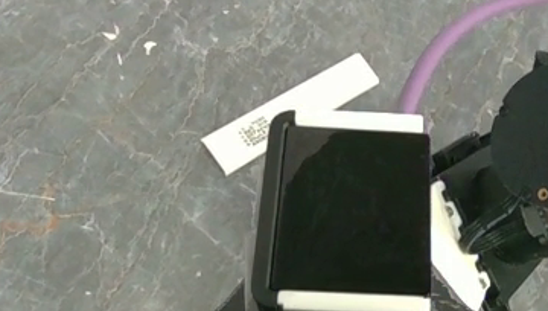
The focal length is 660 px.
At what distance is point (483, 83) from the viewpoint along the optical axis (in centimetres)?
54.7

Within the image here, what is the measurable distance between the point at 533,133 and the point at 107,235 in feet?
0.827

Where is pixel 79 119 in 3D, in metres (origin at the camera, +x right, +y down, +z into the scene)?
(-0.116, -0.021, 0.415)

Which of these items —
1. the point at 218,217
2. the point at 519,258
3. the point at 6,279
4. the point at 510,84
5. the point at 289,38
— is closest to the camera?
the point at 519,258

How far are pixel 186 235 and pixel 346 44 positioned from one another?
0.201 metres

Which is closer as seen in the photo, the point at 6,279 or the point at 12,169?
the point at 6,279

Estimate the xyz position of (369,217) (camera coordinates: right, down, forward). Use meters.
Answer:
(0.013, 0.008, 0.088)

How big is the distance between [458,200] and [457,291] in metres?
0.047

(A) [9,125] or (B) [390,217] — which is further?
(A) [9,125]

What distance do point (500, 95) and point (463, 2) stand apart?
93 millimetres

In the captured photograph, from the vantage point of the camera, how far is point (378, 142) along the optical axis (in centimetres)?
9.1

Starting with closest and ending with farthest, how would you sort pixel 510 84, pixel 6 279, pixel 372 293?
1. pixel 372 293
2. pixel 6 279
3. pixel 510 84

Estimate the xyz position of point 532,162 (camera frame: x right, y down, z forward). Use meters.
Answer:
(0.099, 0.003, 0.241)

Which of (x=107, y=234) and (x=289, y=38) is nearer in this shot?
(x=107, y=234)

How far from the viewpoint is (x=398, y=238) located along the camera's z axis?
87 mm

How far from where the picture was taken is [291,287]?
86 mm

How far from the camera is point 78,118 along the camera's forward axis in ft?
1.359

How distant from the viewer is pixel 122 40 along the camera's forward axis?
44.5 centimetres

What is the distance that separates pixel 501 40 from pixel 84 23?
35.3cm

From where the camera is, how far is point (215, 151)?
43.2cm

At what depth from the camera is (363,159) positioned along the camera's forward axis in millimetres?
91

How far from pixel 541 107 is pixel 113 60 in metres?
0.286

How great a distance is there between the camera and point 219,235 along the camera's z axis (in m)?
0.415
